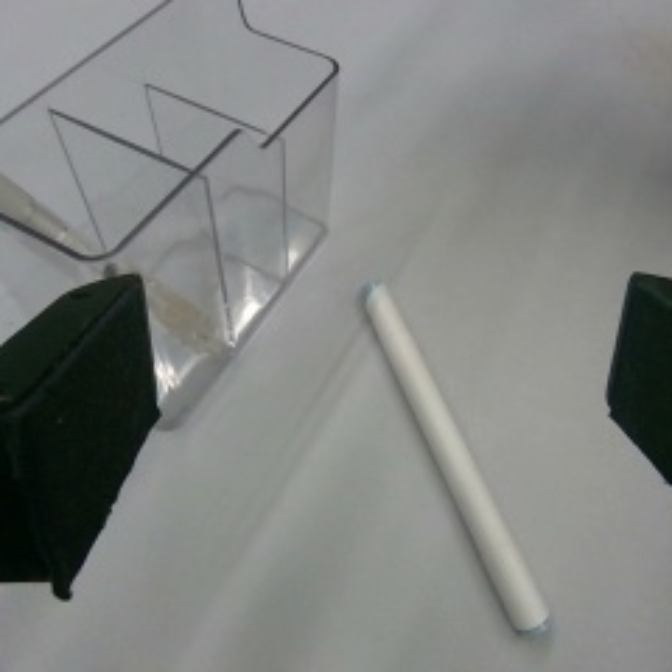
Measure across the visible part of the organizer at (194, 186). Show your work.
Physical span ≈ 11.7 cm
Edge pixels: (55, 81), (292, 278)
Span in pixels = √((292 - 55)² + (278 - 81)²) = 308 px
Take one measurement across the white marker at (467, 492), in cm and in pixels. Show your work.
Physical span ≈ 14.4 cm
Edge pixels: (366, 289), (536, 630)
Span in pixels = √((536 - 366)² + (630 - 289)²) = 381 px
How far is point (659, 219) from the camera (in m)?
0.312
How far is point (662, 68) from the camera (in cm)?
38.5
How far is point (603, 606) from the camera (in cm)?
20.7
